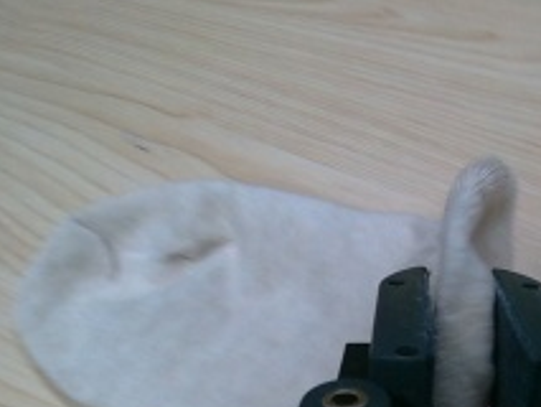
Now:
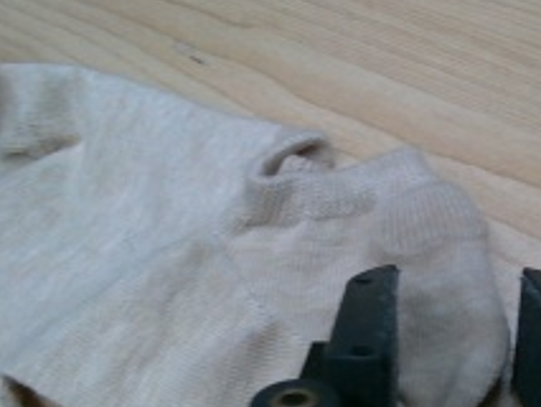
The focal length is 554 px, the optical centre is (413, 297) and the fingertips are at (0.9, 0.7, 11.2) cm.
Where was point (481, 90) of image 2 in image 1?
[375, 163]
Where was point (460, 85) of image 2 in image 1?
[359, 159]
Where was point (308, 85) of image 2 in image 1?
[234, 165]
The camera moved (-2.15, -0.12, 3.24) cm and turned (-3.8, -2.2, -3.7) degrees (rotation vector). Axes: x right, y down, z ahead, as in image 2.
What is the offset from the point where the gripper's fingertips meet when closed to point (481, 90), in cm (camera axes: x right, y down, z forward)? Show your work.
In image 1: (375, 163)
Lens distortion: small
Without the rotation = (375, 163) rotated by (3.8, 2.2, 3.7) degrees = (406, 122)
Parallax in x = 406 − 481 = -75 px
Pixels from centre = 406 − 413 = -7 px
Depth = (focal length × move right − pixels from centre × move ahead) ÷ parallax = (554 × (-2.15) − (-7) × 3.24) ÷ (-75) = (-1191.1 − (-22.68)) ÷ (-75) = -1168.42 ÷ (-75) = 15.6 cm
Right of the camera = (x − centre x) × depth ÷ focal length = (481 − 413) × 15.6 ÷ 554 = 1.9 cm
Down from the camera = (y − centre y) × depth ÷ focal length = (90 − 297) × 15.6 ÷ 554 = -5.8 cm
Offset = (right, down, depth) − fingertips = (1.9, -5.8, 15.6) − (0.9, 0.7, 11.2) = (1.0, -6.5, 4.4) cm
Would closing now pinch that exact spot? no
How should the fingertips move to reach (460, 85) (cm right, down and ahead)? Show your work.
In image 1: (359, 159)
Lens distortion: small
Without the rotation = (359, 159) rotated by (3.8, 2.2, 3.7) degrees = (390, 117)
Parallax in x = 390 − 460 = -70 px
Pixels from centre = 390 − 413 = -23 px
Depth = (focal length × move right − pixels from centre × move ahead) ÷ parallax = (554 × (-2.15) − (-23) × 3.24) ÷ (-70) = (-1191.1 − (-74.52)) ÷ (-70) = -1116.58 ÷ (-70) = 16.0 cm
Right of the camera = (x − centre x) × depth ÷ focal length = (460 − 413) × 16.0 ÷ 554 = 1.4 cm
Down from the camera = (y − centre y) × depth ÷ focal length = (85 − 297) × 16.0 ÷ 554 = -6.1 cm
Offset = (right, down, depth) − fingertips = (1.4, -6.1, 16.0) − (0.9, 0.7, 11.2) = (0.5, -6.8, 4.8) cm
Would closing now pinch that exact spot? no
